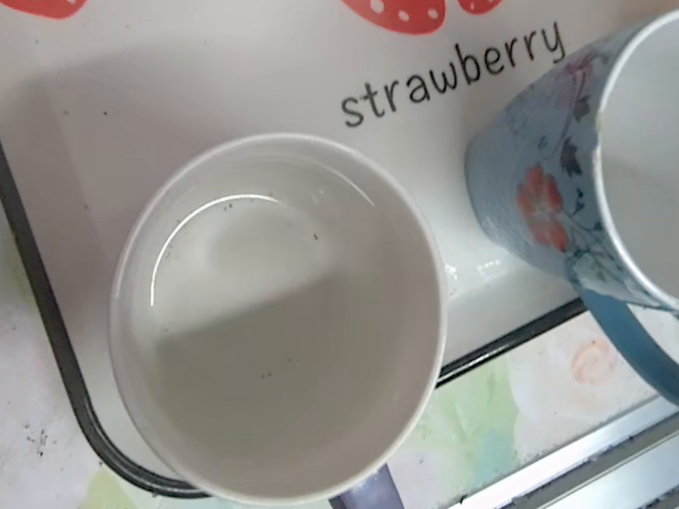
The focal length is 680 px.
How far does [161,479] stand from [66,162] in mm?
107

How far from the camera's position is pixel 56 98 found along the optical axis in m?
0.24

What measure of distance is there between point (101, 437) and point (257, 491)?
82 mm

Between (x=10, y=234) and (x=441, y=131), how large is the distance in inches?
6.52

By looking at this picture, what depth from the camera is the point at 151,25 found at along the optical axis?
0.24 meters

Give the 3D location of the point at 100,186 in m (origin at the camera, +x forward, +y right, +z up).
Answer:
(0.242, -0.085, 0.024)

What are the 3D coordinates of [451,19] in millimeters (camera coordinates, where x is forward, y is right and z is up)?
(278, 47, 94)

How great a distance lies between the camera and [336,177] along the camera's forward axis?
0.19 meters

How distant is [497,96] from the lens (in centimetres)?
28.4

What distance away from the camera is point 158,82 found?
24.6 centimetres

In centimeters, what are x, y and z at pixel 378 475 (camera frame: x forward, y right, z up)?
(19.3, 1.1, -5.5)

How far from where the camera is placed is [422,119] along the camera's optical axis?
0.28 metres

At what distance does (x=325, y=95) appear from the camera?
0.26m

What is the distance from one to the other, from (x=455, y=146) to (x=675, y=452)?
171 millimetres

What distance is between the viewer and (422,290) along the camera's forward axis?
19.0 cm

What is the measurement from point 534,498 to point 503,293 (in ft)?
0.28

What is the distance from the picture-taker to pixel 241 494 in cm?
17.0
